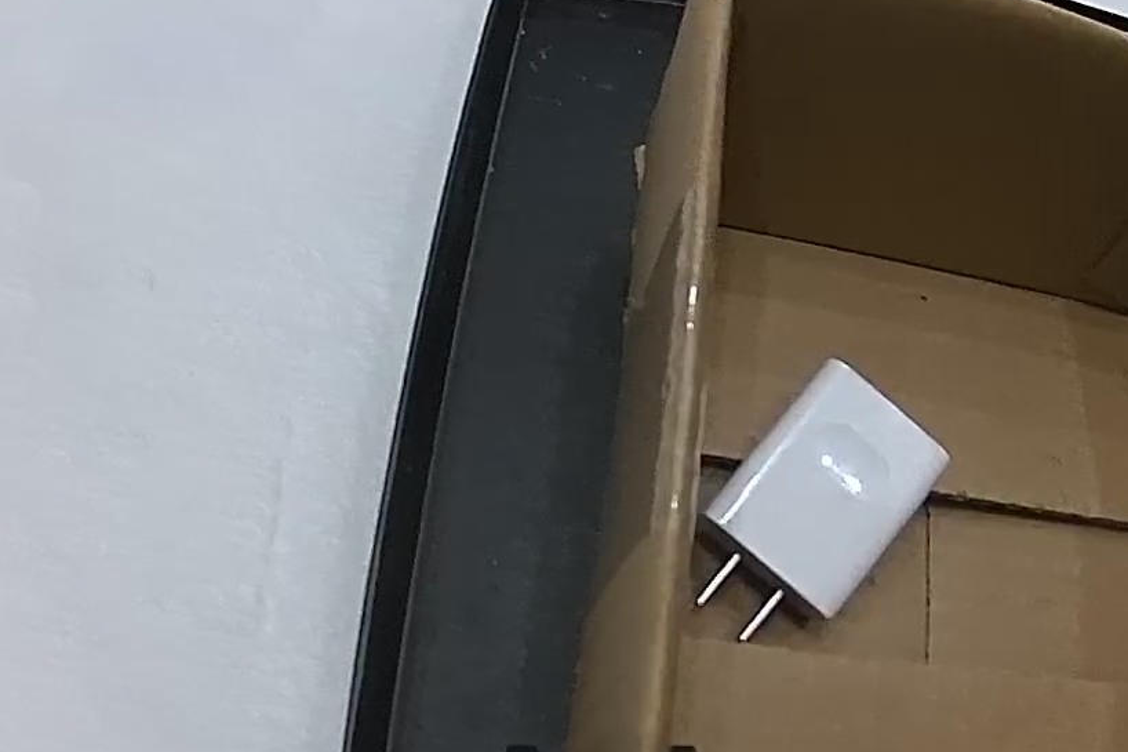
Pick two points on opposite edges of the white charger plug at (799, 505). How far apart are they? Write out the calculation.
Physical size: about 3.5 cm
Edge pixels: (743, 461), (875, 566)
Apparent size = sqrt((875 - 743)^2 + (566 - 461)^2) = 169 px
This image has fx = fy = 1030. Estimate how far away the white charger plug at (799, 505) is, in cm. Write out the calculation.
Depth = focal length * physical size / apparent size = 1030 * 3.5 / 169 = 21.3 cm
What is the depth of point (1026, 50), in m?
0.179
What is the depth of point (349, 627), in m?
0.222
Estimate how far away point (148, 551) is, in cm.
22.6
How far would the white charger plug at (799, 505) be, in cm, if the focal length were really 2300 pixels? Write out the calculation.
Depth = focal length * physical size / apparent size = 2300 * 3.5 / 169 = 47.6 cm
